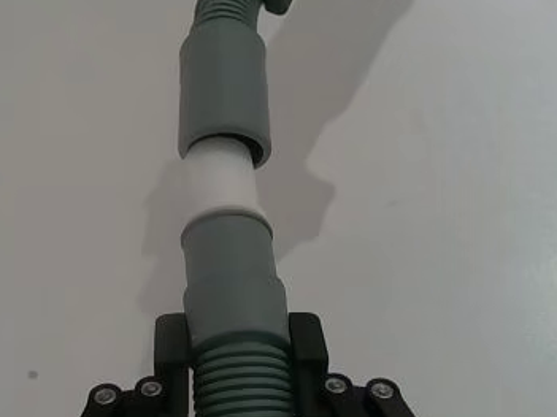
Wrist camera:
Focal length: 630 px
Input: How far back from the lens is the point at x=297, y=335?
Output: 14.7 cm
Input: Measure how much further back the point at x=13, y=81 is relative to the point at x=288, y=397.
Output: 23.3 cm
Input: What is the distance between the camera and the short hose at pixel x=242, y=413?
Output: 13.4 cm
